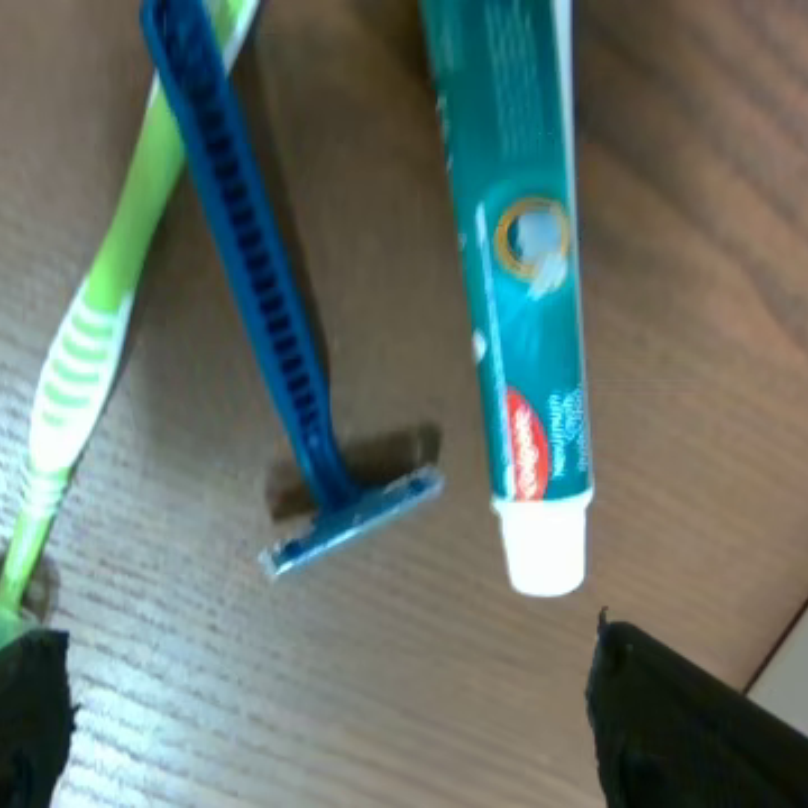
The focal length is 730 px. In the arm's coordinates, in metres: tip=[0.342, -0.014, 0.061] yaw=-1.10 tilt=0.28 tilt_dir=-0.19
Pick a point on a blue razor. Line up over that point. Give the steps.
Blue razor: at (357, 508)
Spot straight below the gripper: (255, 479)
Gap right in the picture ~ 0.022 m
Gap up in the picture ~ -0.005 m
Picture right, in the arm's axes = (cos(yaw), sin(yaw)) = (cos(-1.10), sin(-1.10)) = (0.454, -0.891)
Picture up, in the arm's axes = (-sin(yaw), cos(yaw)) = (0.891, 0.454)
Move = gap right * picture right + gap up * picture up = 0.022 * (0.454, -0.891) + (-0.005) * (0.891, 0.454) = (0.006, -0.022) m
Target = tip + move = (0.342, -0.014) + (0.006, -0.022) = (0.348, -0.036) m
Length of the move = sqrt(0.006**2 + (-0.022)**2) = 0.023 m
Lined up before the move (within 0.02 m)? 0.023 >= 0.02, so no
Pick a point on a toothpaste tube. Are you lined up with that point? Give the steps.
Toothpaste tube: at (497, 37)
Spot straight below the gripper: (255, 479)
Gap right in the picture ~ 0.045 m
Gap up in the picture ~ 0.091 m
Picture right, in the arm's axes = (cos(yaw), sin(yaw)) = (cos(-1.10), sin(-1.10)) = (0.454, -0.891)
Picture up, in the arm's axes = (-sin(yaw), cos(yaw)) = (0.891, 0.454)
Move = gap right * picture right + gap up * picture up = 0.045 * (0.454, -0.891) + 0.091 * (0.891, 0.454) = (0.102, 0.001) m
Target = tip + move = (0.342, -0.014) + (0.102, 0.001) = (0.444, -0.013) m
Length of the move = sqrt(0.102**2 + 0.001**2) = 0.102 m
Lined up (within 0.02 m)? 0.102 >= 0.02, so no
